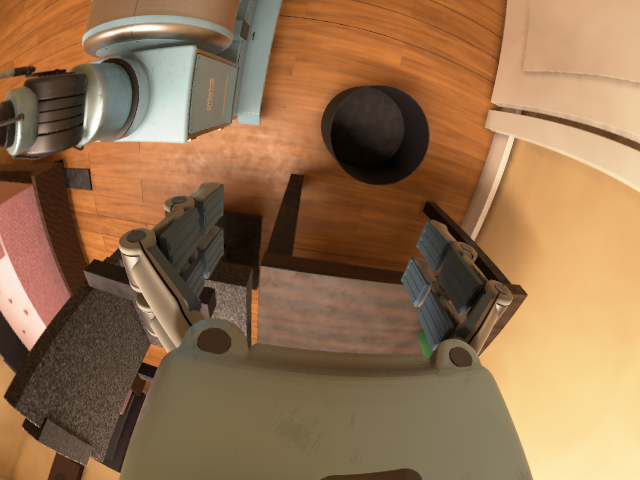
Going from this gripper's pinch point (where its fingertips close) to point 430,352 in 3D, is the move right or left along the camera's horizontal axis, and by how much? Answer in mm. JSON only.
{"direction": "right", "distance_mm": 263}

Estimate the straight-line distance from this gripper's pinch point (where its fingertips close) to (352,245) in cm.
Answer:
118.5

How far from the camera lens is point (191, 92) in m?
0.430

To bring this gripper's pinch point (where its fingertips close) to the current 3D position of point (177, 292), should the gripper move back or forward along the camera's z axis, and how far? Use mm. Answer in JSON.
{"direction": "back", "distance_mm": 90}

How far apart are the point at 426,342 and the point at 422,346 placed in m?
0.018

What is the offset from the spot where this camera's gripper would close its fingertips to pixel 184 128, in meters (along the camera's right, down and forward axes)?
(-0.297, -0.241, 0.304)

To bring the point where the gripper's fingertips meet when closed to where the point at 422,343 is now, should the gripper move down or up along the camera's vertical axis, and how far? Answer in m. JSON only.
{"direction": "down", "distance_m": 0.263}

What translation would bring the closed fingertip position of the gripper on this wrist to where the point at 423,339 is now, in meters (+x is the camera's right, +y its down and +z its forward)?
(0.259, 0.253, 0.411)

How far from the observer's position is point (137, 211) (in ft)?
3.872

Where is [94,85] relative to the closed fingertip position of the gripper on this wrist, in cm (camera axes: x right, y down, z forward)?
(-40.3, -27.3, 10.4)

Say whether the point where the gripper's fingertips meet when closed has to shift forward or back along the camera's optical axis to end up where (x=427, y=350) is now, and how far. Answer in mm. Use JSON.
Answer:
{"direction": "forward", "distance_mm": 380}

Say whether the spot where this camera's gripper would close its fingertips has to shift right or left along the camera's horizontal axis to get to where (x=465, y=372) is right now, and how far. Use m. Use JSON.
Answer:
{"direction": "right", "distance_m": 0.035}

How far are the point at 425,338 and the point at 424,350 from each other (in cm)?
3.1

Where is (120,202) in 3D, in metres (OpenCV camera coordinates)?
(-1.185, -0.223, 1.144)

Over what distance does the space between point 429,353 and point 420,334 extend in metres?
0.066

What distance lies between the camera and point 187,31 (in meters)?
0.344

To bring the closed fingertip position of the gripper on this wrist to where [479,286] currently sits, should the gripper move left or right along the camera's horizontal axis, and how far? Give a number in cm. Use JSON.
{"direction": "right", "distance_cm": 6.7}

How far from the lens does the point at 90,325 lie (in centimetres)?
49.5

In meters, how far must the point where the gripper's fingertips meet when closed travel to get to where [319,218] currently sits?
1.094

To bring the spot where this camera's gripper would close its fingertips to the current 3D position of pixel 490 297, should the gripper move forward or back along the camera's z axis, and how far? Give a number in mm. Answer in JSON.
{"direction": "back", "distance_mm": 66}
